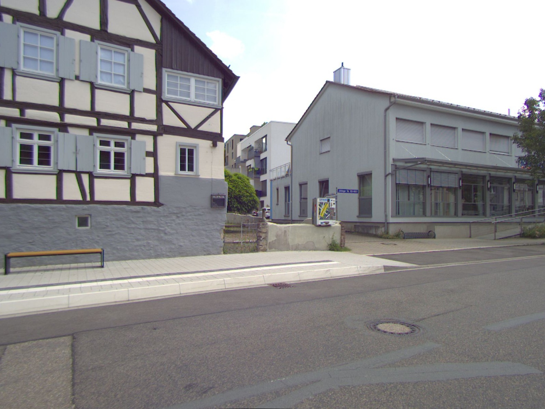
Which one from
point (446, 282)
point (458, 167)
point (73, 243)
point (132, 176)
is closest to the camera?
point (446, 282)

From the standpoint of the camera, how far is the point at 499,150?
2496 cm

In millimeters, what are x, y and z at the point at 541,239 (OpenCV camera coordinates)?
(14898, 1876, 19217)

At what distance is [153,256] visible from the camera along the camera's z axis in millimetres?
10354

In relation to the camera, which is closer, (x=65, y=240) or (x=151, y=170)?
(x=65, y=240)

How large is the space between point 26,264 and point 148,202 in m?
3.51

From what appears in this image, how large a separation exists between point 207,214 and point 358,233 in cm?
1138

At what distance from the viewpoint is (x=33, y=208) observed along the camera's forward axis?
868cm

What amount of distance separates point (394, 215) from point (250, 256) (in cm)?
1253

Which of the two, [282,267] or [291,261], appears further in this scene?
[291,261]

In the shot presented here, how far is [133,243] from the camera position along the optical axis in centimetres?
1006

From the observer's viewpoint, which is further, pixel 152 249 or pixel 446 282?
pixel 152 249

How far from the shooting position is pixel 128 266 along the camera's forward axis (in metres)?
8.76

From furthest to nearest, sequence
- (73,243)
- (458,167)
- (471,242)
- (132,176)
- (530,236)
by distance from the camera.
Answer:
(458,167) → (530,236) → (471,242) → (132,176) → (73,243)

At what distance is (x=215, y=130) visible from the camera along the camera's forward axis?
11.4 meters

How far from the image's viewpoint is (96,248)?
8782 millimetres

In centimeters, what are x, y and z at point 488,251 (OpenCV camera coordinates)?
(889, 185, 1416)

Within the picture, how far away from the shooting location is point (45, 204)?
28.9 ft

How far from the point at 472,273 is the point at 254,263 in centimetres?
573

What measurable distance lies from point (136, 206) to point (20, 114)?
146 inches

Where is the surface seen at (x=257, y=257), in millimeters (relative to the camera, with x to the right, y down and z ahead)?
(-476, 1563, 10181)

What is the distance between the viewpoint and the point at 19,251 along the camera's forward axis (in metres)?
8.56

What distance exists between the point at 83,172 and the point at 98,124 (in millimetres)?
1422
